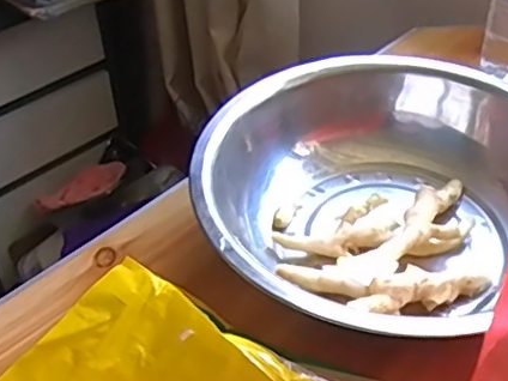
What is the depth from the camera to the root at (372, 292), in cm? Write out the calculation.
Opposite edges: (283, 277), (490, 277)
Physical span parallel to the image plane ~ 15.1 cm
Span in pixels = 490 - 283 = 207 px
Focal length ~ 690 px
Depth = focal length * physical span / span in pixels = 690 * 15.1 / 207 = 50.3 cm
